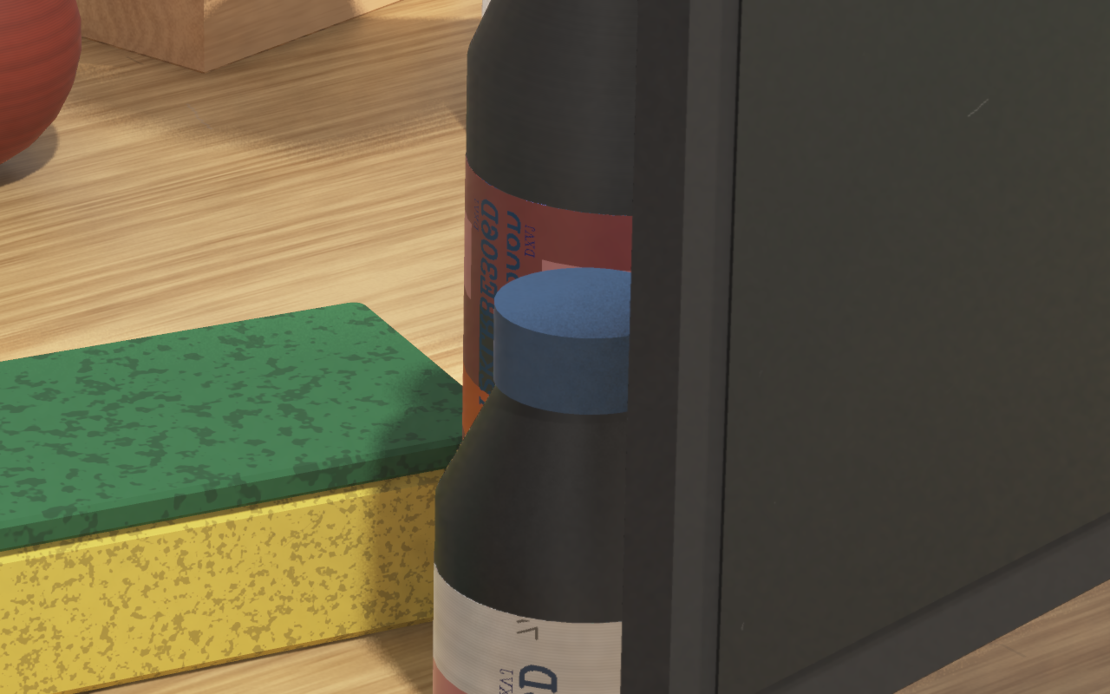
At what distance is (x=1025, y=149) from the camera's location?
611 mm

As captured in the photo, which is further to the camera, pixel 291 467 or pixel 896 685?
pixel 291 467

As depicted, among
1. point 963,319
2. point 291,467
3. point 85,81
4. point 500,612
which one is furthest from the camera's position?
point 85,81

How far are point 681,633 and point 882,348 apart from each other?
0.152ft

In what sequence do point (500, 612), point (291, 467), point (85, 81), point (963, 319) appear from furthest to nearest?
point (85, 81) > point (291, 467) > point (500, 612) > point (963, 319)

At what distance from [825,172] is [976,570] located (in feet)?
0.249

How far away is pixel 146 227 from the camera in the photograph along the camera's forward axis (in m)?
1.083

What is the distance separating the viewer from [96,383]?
0.903 m

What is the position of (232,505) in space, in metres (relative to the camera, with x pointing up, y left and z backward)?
(-0.029, 0.059, -0.864)

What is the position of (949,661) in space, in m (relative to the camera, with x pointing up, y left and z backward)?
(-0.042, -0.053, -0.632)

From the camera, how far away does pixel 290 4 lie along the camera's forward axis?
47.26 inches

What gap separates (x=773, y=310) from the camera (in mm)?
579

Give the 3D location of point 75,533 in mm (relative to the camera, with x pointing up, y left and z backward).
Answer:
(-34, 87, -851)

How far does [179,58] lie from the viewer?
1184 millimetres

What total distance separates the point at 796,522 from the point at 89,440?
307 mm

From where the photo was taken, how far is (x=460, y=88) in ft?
3.857

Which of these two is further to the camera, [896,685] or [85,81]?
[85,81]

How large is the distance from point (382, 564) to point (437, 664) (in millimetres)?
117

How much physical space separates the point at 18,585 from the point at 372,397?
0.086 m

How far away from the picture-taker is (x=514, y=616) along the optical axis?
0.748 metres

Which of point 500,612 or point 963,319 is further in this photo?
point 500,612

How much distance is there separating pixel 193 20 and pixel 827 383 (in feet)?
1.985

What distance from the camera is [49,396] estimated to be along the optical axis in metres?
0.897
